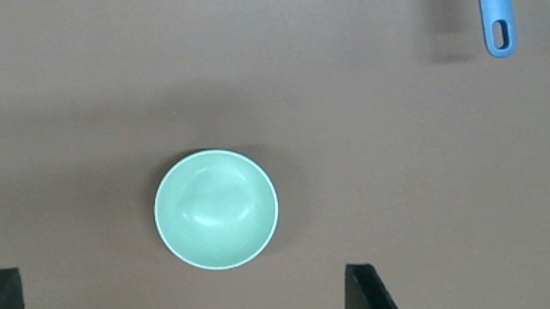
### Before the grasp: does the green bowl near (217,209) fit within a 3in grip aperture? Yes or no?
no

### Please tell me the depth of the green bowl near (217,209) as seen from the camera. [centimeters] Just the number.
63

